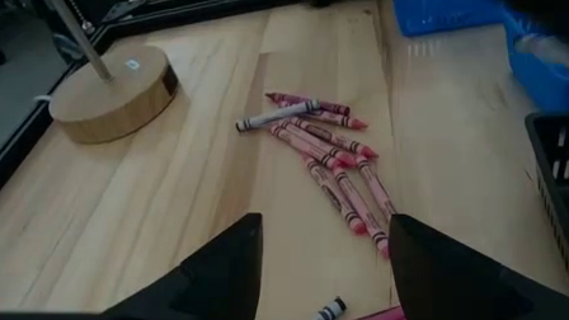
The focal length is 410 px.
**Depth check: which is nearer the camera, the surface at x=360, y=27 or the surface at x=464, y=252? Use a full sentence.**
Of the surface at x=360, y=27 and the surface at x=464, y=252, the camera is closer to the surface at x=464, y=252.

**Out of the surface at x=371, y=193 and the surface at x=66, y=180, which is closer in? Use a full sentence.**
Comparing the surface at x=371, y=193 with the surface at x=66, y=180, the nearer to the camera is the surface at x=371, y=193.

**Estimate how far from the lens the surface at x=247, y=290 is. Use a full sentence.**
The estimated depth of the surface at x=247, y=290 from the camera is 8.4 cm.

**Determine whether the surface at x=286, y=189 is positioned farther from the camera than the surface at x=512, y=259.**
Yes.

